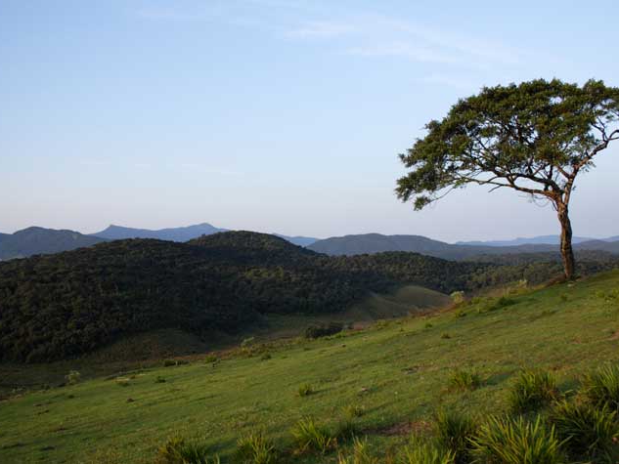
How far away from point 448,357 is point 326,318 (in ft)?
186

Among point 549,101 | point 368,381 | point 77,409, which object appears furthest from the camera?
point 549,101

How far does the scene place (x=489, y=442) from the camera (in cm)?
477

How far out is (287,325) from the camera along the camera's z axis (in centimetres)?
6393

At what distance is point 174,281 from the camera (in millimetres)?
66861

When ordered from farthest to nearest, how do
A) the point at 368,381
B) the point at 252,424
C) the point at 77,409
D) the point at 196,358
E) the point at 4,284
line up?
1. the point at 4,284
2. the point at 196,358
3. the point at 77,409
4. the point at 368,381
5. the point at 252,424

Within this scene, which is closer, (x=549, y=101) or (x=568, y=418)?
(x=568, y=418)

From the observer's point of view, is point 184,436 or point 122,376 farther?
point 122,376

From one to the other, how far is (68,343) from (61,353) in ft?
3.75

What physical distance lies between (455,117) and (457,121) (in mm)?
611

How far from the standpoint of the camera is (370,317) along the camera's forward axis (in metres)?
70.7

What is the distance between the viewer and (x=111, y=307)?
53.1 metres

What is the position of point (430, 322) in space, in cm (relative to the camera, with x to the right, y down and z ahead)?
(658, 493, 2278)

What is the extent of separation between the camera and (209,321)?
190 ft

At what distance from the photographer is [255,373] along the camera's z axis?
1849 centimetres

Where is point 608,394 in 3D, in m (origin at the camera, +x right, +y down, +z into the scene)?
(3.83, 2.08, 5.26)

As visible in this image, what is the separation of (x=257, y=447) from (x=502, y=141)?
24.8m

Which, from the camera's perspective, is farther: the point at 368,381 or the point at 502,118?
the point at 502,118

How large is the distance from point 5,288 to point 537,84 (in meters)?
60.6

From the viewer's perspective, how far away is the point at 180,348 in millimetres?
48057

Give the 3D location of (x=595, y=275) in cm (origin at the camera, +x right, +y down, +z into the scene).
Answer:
(1637, 253, 2363)

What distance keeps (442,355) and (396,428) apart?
22.8ft

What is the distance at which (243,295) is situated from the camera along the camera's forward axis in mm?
71788
